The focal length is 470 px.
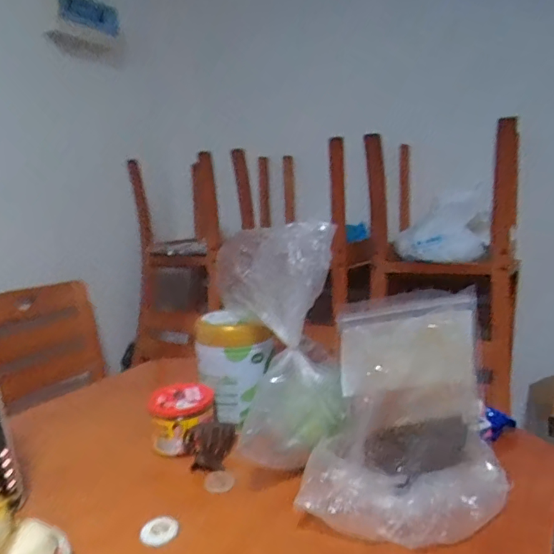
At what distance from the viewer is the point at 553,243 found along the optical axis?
147.2cm

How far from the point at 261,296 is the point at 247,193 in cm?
88.6

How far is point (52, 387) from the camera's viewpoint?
4.805 ft

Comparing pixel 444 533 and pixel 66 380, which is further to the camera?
pixel 66 380

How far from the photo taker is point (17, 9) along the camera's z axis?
4.518ft

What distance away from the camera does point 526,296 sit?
1648mm

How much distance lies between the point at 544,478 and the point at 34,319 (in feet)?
4.590

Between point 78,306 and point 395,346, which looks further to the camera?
point 78,306

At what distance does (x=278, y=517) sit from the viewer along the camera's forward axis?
555mm

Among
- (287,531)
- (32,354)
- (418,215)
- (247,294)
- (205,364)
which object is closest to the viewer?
(287,531)

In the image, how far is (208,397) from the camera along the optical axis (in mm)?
730

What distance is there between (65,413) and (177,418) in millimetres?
311

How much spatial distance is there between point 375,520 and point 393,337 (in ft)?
0.692

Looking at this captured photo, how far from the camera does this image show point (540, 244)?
1.480 metres

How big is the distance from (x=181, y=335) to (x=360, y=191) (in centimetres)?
77.4

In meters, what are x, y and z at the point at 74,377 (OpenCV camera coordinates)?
(-0.676, 0.335, 1.561)

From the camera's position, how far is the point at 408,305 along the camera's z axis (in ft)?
1.901

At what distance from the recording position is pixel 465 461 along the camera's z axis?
579mm

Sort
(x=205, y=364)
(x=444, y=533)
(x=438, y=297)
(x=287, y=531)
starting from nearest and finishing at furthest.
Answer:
(x=444, y=533)
(x=287, y=531)
(x=438, y=297)
(x=205, y=364)

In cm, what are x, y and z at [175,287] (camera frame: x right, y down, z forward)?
(-35.7, 3.6, 164.7)

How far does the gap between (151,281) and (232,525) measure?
1.228m

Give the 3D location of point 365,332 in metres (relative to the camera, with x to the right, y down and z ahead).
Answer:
(0.110, 0.069, 0.577)

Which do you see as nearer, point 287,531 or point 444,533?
point 444,533
